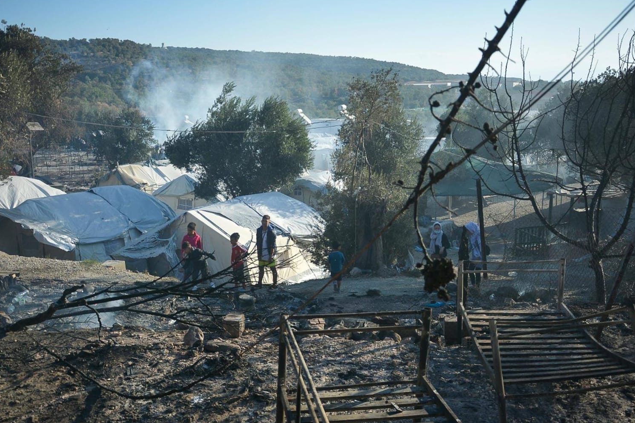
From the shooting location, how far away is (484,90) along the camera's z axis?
33.8 feet

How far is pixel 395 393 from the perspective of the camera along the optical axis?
3.66 metres

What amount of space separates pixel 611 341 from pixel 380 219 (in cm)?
745

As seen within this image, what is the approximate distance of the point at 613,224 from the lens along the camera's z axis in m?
13.9

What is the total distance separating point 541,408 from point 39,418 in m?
4.34

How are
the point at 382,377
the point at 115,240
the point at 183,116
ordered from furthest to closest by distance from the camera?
1. the point at 183,116
2. the point at 115,240
3. the point at 382,377

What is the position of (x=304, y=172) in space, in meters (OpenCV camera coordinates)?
(-0.69, -2.02, 27.42)

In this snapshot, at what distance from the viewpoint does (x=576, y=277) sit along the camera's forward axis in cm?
1156

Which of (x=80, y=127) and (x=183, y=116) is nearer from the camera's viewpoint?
(x=80, y=127)

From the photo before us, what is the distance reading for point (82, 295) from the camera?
881 centimetres

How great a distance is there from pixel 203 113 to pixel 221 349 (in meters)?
72.7

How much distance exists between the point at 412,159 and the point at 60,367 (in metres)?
17.9

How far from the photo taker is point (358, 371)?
5451 millimetres

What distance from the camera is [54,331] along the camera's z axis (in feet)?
21.6

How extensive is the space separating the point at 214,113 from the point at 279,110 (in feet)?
10.7

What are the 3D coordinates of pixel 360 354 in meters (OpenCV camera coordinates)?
(0.48, 1.60, 5.92)

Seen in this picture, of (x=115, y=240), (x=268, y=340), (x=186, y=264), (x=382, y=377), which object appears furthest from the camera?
(x=115, y=240)

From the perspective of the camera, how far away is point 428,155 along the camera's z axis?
2102 millimetres

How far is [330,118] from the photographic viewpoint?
57363mm

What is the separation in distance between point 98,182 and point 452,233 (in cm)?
2105

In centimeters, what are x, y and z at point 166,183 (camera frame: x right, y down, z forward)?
(-806, -147, 2812)

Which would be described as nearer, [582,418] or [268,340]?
[582,418]
